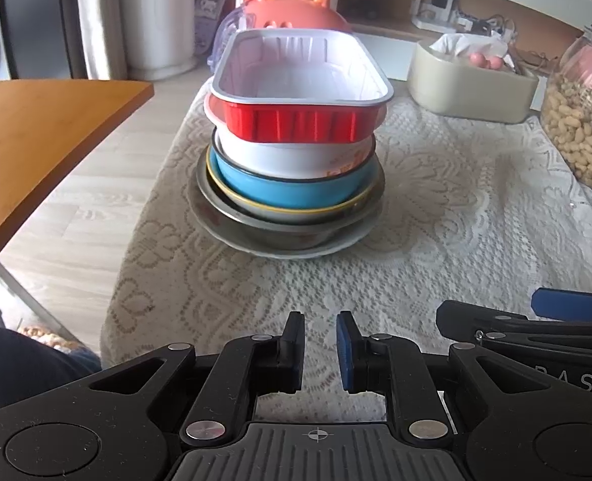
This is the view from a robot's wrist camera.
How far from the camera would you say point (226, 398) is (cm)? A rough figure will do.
7 centimeters

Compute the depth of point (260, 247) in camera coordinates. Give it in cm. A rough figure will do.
30 centimeters

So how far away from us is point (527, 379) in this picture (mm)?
72 millimeters

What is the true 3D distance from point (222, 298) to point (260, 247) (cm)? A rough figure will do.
6 centimeters

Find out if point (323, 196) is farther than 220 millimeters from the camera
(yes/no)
Yes

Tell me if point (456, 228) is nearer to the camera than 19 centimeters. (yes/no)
No

